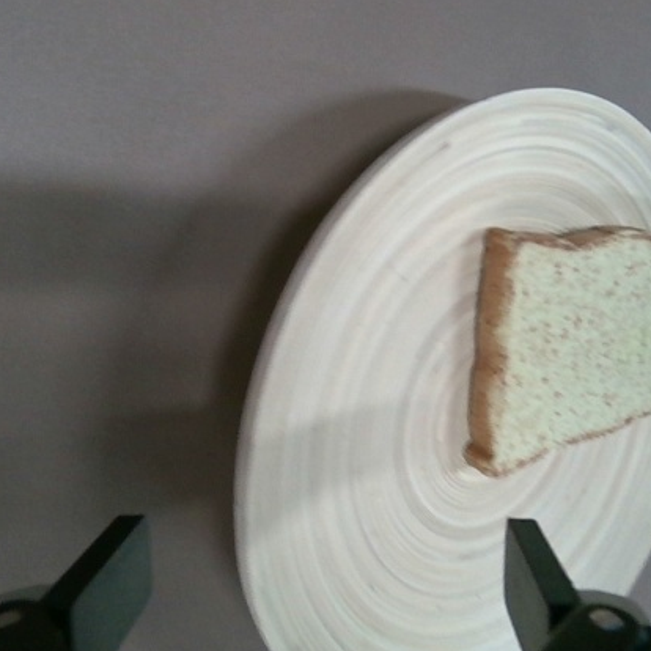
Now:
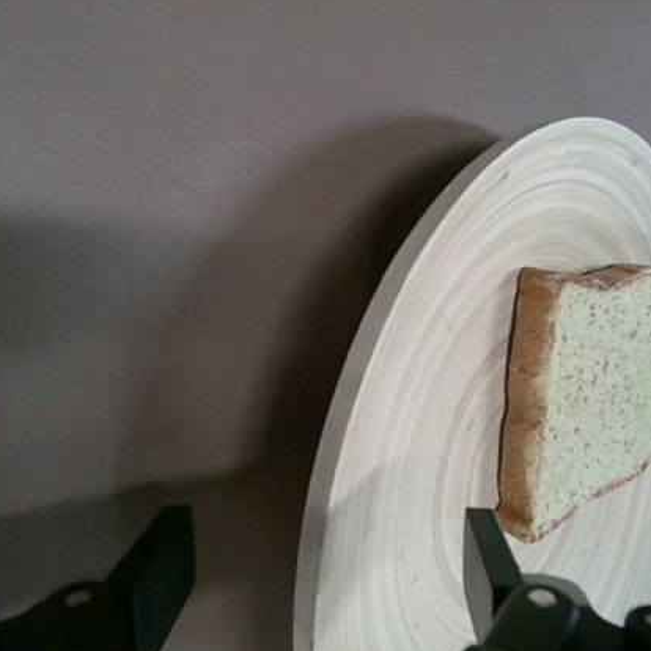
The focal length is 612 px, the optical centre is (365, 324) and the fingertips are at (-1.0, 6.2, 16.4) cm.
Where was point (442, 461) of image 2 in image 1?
[404, 397]
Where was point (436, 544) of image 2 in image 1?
[398, 471]
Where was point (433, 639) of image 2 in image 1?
[392, 547]
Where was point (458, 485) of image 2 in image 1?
[423, 420]
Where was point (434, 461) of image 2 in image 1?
[395, 397]
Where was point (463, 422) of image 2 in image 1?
[427, 364]
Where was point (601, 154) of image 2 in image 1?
[568, 122]
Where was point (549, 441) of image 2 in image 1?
[512, 386]
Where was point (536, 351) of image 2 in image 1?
[497, 304]
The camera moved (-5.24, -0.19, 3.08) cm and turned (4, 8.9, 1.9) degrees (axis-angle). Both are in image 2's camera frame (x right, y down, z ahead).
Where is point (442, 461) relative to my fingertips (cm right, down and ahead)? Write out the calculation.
Match in image 1: (404, 397)
Lens distortion: small
Without the rotation = (404, 397) rotated by (-4, -8.9, -1.9) degrees = (312, 441)
Shift in x = 312 - 442 = -130 px
Pixels from centre = 312 - 365 = -53 px
Depth = (focal length · move right - pixels from centre · move ahead) / shift = (612 · (-5.24) - (-53) · 3.08) / (-130) = (-3206.88 - (-163.24)) / (-130) = -3043.64 / (-130) = 23.4 cm
Right of the camera = (x - centre x) · depth / focal length = (442 - 365) · 23.4 / 612 = 2.9 cm
Down from the camera = (y - centre y) · depth / focal length = (461 - 324) · 23.4 / 612 = 5.2 cm
From the fingertips = (right, down, depth) - fingertips = (2.9, 5.2, 23.4) - (-1.0, 6.2, 16.4) = (3.9, -1.0, 7.0) cm
If I closed now, would that point be between the fingertips? no
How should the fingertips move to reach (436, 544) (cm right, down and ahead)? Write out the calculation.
Match in image 1: (398, 471)
Lens distortion: small
Without the rotation = (398, 471) rotated by (-4, -8.9, -1.9) degrees = (308, 518)
Shift in x = 308 - 436 = -128 px
Pixels from centre = 308 - 365 = -57 px
Depth = (focal length · move right - pixels from centre · move ahead) / shift = (612 · (-5.24) - (-57) · 3.08) / (-128) = (-3206.88 - (-175.56)) / (-128) = -3031.32 / (-128) = 23.7 cm
Right of the camera = (x - centre x) · depth / focal length = (436 - 365) · 23.7 / 612 = 2.7 cm
Down from the camera = (y - centre y) · depth / focal length = (544 - 324) · 23.7 / 612 = 8.5 cm
From the fingertips = (right, down, depth) - fingertips = (2.7, 8.5, 23.7) - (-1.0, 6.2, 16.4) = (3.7, 2.3, 7.3) cm
If I closed now, would that point be between the fingertips? no
